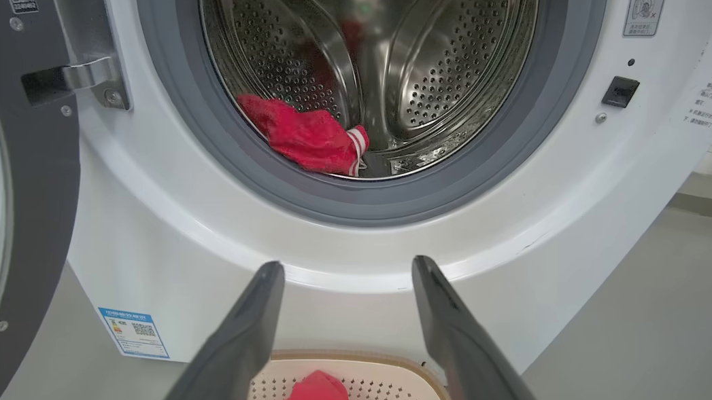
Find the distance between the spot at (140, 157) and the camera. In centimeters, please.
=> 27.8 centimeters.
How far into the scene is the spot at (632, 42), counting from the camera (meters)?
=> 0.228 meters.
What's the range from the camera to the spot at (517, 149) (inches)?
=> 10.8 inches.
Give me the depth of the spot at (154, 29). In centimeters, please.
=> 22.5 centimeters.
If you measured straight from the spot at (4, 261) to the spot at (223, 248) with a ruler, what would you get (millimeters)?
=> 159 millimeters.
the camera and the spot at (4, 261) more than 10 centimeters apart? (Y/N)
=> Y.
